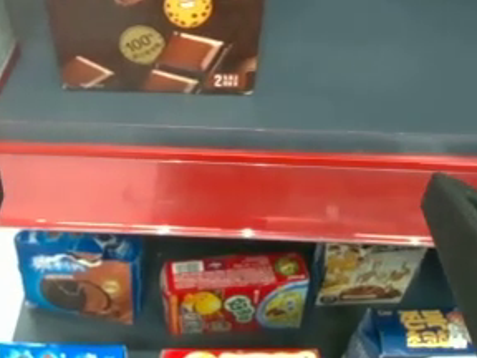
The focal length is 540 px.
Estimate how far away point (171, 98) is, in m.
0.236
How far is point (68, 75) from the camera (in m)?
0.232
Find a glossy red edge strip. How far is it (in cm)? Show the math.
Position in the image: (199, 193)
Endpoints: (216, 235), (219, 151)
Apparent size = √((219 - 216)² + (235 - 151)²) = 84 px
Real size ≈ 3.6 cm
Depth = focal length × real size / apparent size = 540 × 3.6 / 84 = 23.1 cm
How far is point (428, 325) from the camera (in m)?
0.428
